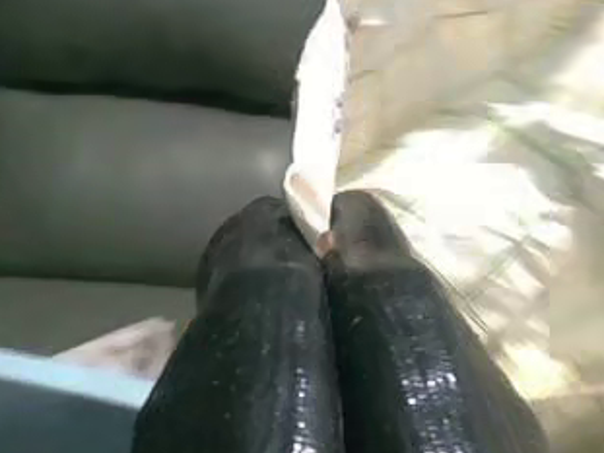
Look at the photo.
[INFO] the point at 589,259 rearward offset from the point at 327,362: 6cm
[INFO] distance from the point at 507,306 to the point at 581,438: 2cm
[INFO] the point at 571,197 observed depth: 14cm
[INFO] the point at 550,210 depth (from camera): 13cm
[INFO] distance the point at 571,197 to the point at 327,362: 8cm
